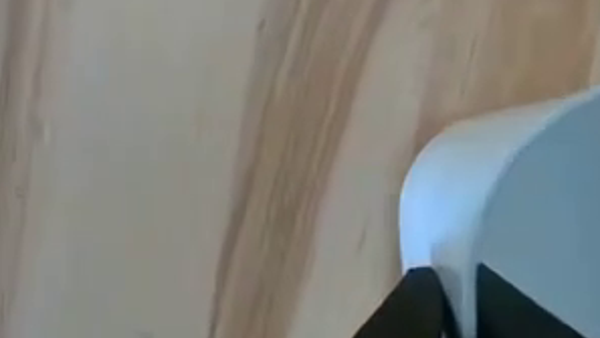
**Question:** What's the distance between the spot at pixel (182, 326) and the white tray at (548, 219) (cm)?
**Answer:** approx. 9.4 cm

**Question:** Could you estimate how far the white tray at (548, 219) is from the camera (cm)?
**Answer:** approx. 15.1 cm

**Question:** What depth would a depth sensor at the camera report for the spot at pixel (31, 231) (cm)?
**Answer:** approx. 16.6 cm

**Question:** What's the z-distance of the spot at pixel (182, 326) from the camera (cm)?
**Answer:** approx. 16.9 cm

